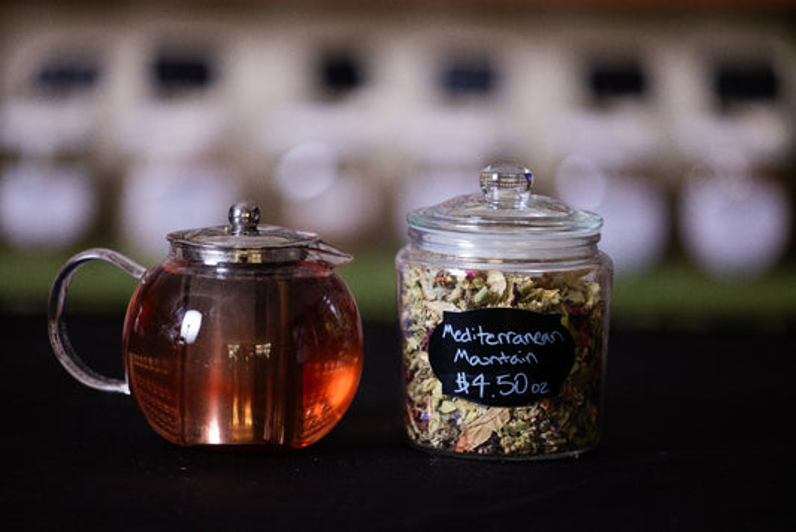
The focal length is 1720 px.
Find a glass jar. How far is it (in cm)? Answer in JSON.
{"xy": [504, 323], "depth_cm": 88.2}
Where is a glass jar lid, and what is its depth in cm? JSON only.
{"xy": [502, 220], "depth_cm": 89.1}
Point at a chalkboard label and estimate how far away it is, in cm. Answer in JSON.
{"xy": [501, 356], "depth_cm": 88.0}
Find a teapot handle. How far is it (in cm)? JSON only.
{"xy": [60, 325], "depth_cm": 93.3}
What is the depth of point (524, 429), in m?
0.882
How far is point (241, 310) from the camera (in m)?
0.870
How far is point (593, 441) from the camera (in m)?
0.913
